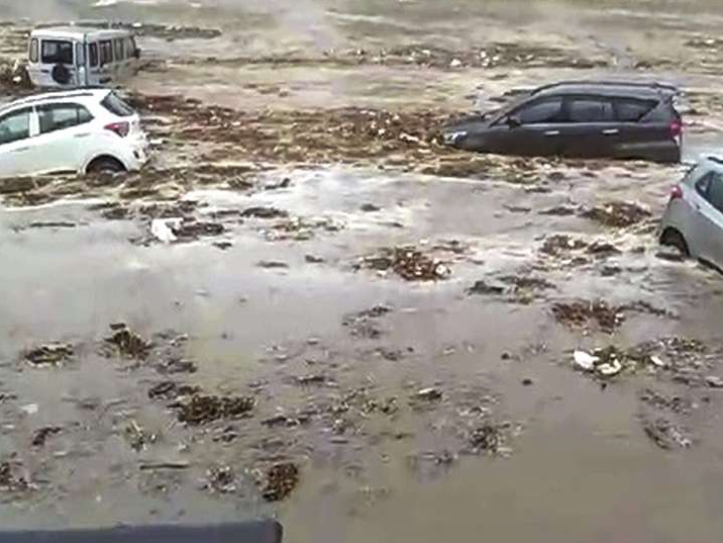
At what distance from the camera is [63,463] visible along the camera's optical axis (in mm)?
11155

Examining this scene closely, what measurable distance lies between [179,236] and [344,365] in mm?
5314

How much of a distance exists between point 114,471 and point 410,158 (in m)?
12.6

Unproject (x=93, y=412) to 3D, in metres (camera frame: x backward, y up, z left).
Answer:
(-12.20, -1.26, 2.41)

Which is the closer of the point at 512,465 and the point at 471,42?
the point at 512,465

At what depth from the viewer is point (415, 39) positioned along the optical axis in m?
40.1

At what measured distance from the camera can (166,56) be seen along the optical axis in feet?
119

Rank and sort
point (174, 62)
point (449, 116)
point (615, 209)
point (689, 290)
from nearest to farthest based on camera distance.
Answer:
point (689, 290) → point (615, 209) → point (449, 116) → point (174, 62)

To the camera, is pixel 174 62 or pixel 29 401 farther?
pixel 174 62

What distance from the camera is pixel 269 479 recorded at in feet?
35.4

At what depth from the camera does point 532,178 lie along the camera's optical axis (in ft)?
69.3

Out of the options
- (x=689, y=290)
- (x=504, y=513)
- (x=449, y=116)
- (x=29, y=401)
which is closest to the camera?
(x=504, y=513)

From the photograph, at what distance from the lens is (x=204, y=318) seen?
1472cm

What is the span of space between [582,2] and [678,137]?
1144 inches

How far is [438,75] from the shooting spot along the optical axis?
33.3 metres

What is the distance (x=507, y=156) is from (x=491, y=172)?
1.16 m

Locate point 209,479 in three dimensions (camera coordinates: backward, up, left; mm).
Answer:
(-10806, -1668, 1215)

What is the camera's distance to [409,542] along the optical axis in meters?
9.85

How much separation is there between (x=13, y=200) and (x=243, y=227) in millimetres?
3763

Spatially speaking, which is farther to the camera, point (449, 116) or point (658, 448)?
point (449, 116)

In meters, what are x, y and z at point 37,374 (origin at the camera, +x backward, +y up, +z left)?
(-13.15, -1.00, 3.13)

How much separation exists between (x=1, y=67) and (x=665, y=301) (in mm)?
22983

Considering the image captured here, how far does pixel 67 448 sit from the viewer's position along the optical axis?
11.4 metres
